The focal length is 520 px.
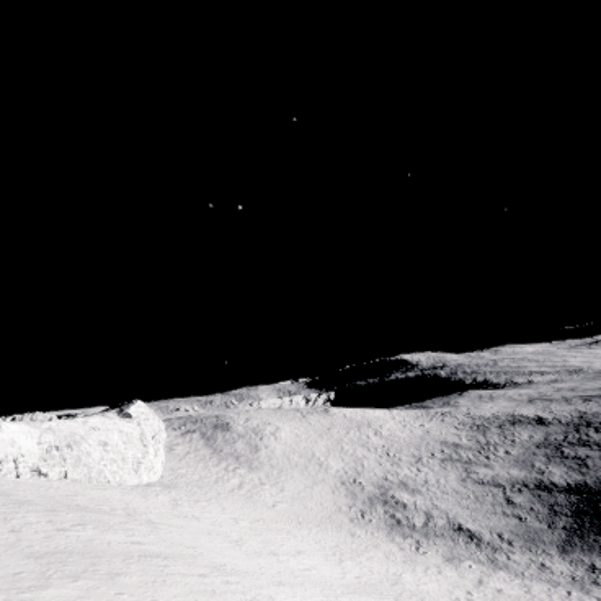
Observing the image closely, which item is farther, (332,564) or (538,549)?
(538,549)

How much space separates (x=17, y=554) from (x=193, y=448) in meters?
45.9

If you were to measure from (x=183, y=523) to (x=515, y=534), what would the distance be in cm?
2943

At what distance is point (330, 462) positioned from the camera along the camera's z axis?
63260 millimetres

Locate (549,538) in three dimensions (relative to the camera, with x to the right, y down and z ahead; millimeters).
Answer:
(22107, 21312, 41832)

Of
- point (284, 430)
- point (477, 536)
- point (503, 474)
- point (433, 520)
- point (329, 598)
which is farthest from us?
point (284, 430)

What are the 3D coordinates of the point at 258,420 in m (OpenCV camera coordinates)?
(-5.88, 18.68, 77.52)

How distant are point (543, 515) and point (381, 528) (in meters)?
15.8

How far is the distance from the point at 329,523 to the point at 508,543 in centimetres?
1636

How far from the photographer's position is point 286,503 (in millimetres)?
50170

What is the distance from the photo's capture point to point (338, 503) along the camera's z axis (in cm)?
5189

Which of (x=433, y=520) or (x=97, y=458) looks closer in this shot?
(x=97, y=458)

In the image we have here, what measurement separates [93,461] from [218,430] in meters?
28.7

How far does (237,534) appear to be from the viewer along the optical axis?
1425 inches

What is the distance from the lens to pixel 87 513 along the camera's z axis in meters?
29.9

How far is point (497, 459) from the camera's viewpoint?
62746 millimetres

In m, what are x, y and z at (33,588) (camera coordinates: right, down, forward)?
(-7.94, 8.81, 15.71)

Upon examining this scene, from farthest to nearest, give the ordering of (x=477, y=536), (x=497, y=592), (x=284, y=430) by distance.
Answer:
(x=284, y=430)
(x=477, y=536)
(x=497, y=592)

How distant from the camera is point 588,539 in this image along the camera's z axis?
39.9m

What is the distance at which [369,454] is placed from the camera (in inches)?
2650

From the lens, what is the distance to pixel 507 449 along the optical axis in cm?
6608

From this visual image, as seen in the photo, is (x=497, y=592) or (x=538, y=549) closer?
(x=497, y=592)

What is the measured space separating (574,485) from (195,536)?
135 feet
